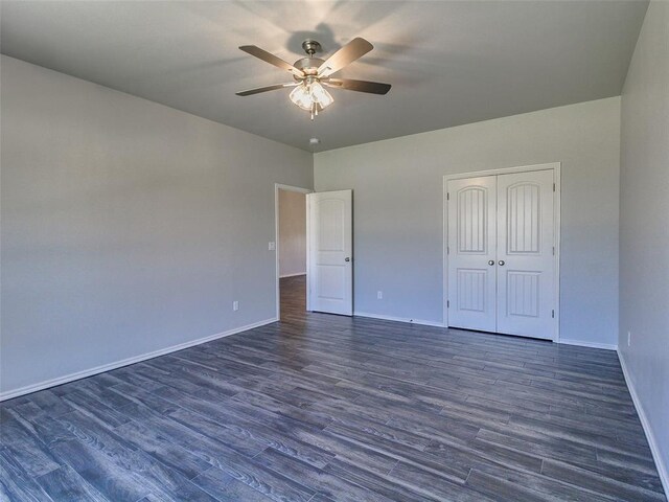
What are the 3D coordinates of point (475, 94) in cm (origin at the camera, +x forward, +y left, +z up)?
(361, -148, 164)

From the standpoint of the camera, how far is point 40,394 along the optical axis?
9.46 feet

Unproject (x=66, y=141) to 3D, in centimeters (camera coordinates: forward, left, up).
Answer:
(311, 243, 99)

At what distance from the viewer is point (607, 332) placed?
384cm

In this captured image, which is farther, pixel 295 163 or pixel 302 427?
pixel 295 163

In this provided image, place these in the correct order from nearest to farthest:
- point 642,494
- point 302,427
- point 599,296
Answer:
point 642,494
point 302,427
point 599,296

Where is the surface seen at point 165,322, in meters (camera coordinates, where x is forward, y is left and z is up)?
(3.90, 1.92, -0.81)

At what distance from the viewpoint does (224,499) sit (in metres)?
1.74

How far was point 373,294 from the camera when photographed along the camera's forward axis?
550cm

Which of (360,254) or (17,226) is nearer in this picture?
(17,226)

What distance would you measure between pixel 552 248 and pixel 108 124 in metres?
5.04

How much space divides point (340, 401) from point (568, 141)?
3832 millimetres

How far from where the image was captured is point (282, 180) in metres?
5.45

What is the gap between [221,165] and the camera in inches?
177

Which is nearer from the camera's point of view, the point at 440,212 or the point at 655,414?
the point at 655,414

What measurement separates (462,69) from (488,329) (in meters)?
3.19

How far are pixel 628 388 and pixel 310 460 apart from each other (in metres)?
2.69

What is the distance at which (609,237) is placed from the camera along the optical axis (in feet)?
12.5

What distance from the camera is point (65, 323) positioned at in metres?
3.11

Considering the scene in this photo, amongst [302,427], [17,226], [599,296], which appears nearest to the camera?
[302,427]

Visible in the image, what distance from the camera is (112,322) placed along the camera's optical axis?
3443mm

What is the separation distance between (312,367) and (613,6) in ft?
11.9

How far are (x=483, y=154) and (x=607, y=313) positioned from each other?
235 centimetres
